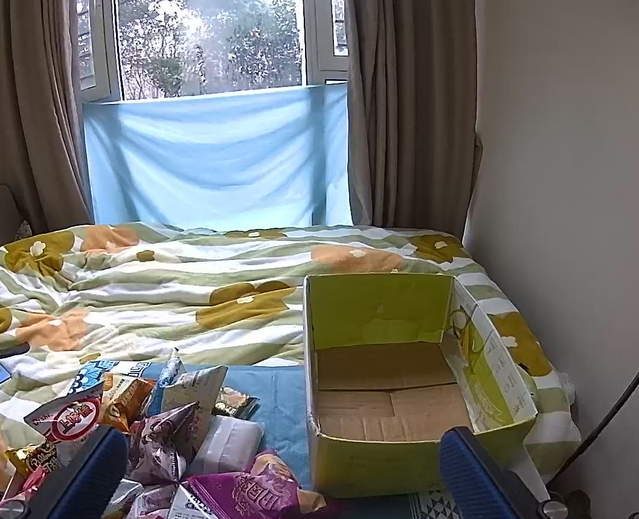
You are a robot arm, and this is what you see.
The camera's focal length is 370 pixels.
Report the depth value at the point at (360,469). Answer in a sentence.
The point at (360,469) sits about 12 inches away.
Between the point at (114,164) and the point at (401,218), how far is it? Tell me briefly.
~52 inches
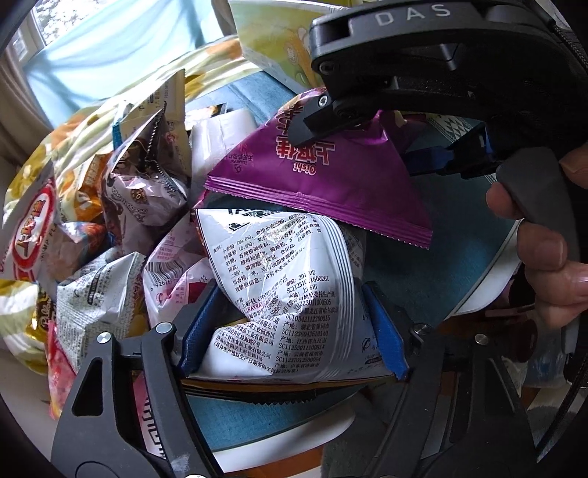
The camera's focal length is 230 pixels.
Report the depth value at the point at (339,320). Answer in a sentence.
The point at (339,320) sits about 3 inches away.
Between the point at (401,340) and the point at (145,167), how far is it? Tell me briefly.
~7 inches
